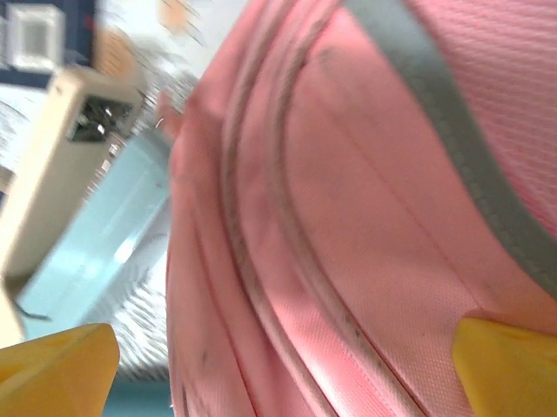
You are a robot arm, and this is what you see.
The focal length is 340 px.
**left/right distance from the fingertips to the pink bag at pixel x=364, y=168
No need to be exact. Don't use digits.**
Right by twenty-one millimetres.

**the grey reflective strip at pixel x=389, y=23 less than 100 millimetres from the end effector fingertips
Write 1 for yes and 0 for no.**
1

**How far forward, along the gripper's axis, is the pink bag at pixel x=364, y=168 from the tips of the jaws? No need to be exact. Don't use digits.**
Fifteen millimetres.

